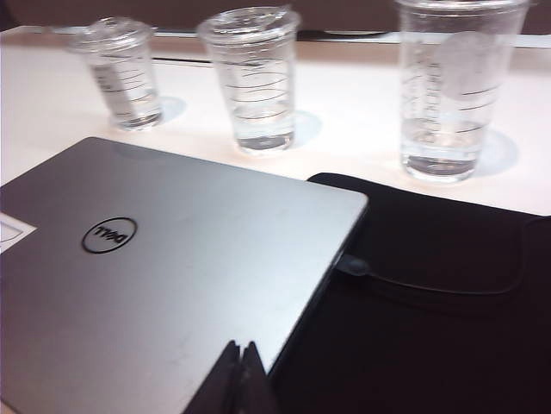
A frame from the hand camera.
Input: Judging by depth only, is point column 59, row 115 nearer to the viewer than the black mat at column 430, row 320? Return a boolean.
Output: false
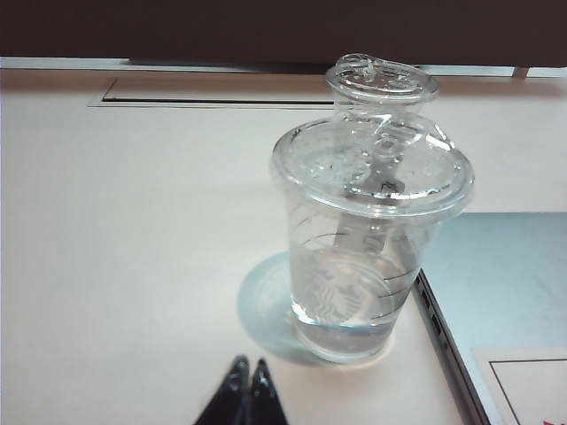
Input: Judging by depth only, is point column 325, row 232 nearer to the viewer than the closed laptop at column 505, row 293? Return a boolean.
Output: true
